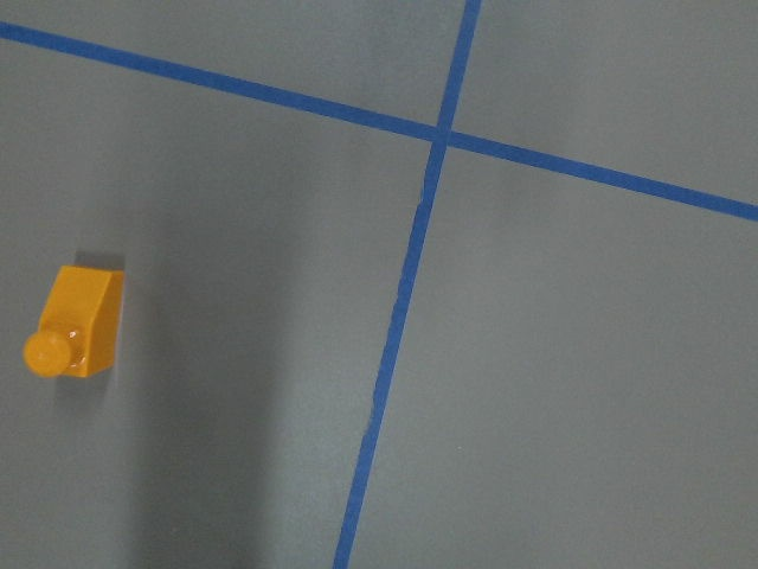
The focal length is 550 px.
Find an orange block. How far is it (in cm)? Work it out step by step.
Pixel: (72, 343)
Opposite edges: (67, 375), (78, 267)
Apparent size = √((78 - 67)² + (375 - 267)²) = 109 px
Actual size ≈ 6.6 cm
Distance from the camera = focal length · actual size / apparent size = 550 · 6.6 / 109 = 33.3 cm
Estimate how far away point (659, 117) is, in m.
0.364
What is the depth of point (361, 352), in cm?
36.5
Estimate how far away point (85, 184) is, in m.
0.351
